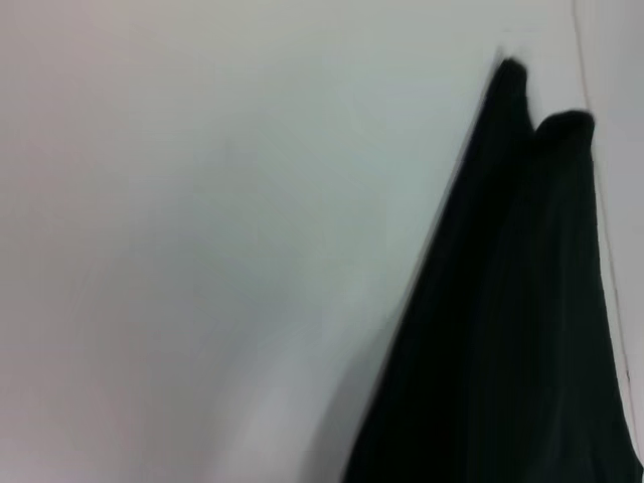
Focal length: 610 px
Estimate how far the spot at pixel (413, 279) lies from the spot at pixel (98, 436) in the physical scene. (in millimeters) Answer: 126 mm
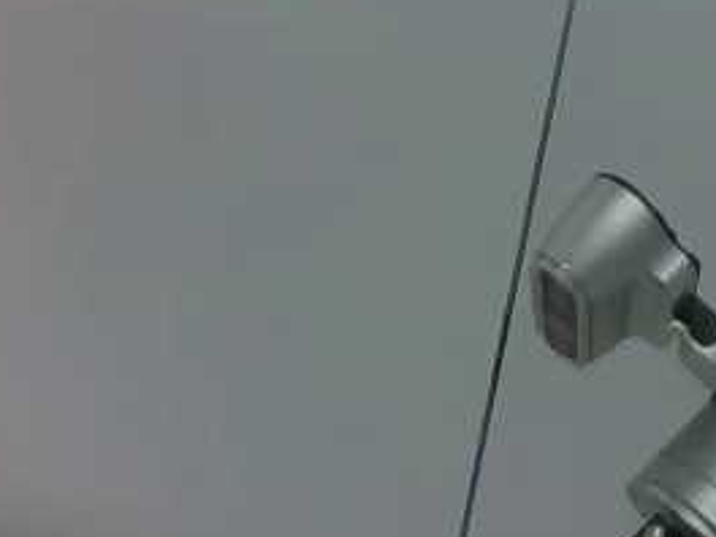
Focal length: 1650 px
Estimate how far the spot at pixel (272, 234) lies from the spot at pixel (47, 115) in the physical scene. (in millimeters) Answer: 150 mm
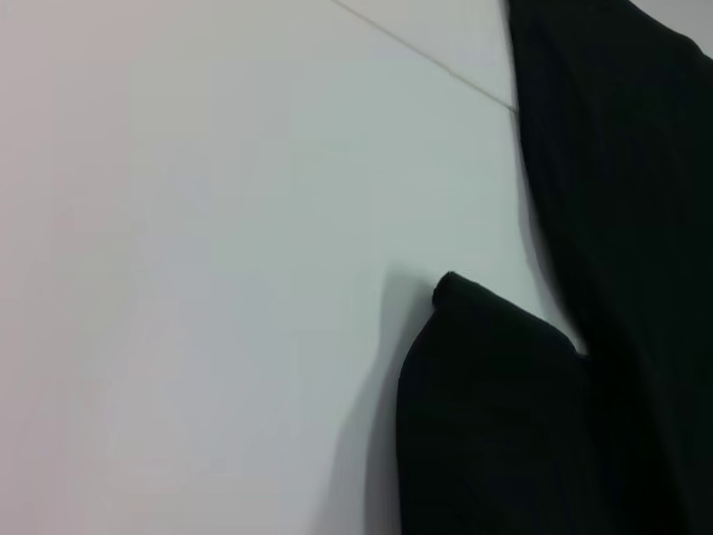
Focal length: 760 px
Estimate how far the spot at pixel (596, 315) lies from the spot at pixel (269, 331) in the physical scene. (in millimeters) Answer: 175 mm
